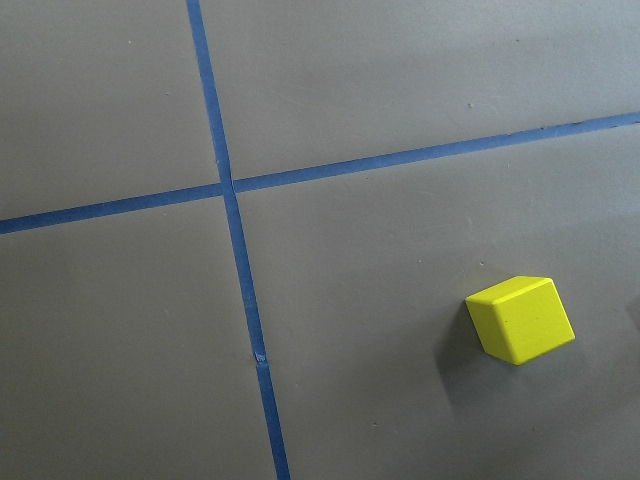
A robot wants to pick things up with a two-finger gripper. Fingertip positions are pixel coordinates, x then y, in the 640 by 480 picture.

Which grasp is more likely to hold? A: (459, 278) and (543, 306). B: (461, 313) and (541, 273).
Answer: B

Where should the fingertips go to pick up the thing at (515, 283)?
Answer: [[490, 269], [532, 364]]

